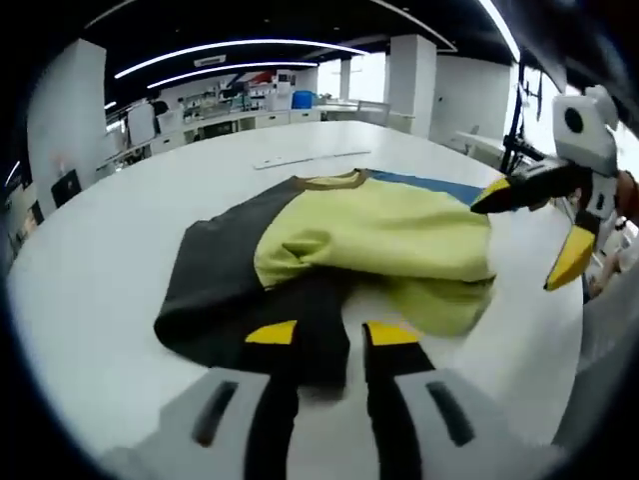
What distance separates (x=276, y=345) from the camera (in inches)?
3.33

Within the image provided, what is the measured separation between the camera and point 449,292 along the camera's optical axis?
0.442 feet

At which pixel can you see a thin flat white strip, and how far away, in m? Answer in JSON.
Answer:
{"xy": [305, 158], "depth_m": 0.444}

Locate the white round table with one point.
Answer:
[100,280]

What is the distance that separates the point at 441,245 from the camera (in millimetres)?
144

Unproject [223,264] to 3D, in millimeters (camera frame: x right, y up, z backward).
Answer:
(-96, -26, -174)

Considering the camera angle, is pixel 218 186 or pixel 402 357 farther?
pixel 218 186

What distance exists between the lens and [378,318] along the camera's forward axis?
142 mm

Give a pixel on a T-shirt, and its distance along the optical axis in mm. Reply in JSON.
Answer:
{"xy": [369, 230], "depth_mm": 165}

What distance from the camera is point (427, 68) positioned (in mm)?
3009

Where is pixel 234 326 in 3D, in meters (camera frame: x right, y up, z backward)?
(-0.066, -0.063, -0.127)

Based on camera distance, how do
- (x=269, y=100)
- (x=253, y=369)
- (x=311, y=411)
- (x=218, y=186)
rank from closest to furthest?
(x=253, y=369), (x=311, y=411), (x=218, y=186), (x=269, y=100)

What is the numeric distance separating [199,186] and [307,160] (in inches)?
9.19

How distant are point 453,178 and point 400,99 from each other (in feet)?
14.428

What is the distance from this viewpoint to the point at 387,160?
464 millimetres

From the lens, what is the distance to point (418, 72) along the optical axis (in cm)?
299.0

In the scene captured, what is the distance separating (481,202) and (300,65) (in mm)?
7461

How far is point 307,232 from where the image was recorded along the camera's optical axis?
0.524 feet

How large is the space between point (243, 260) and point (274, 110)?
2.466m

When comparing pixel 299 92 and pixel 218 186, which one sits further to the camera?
pixel 299 92
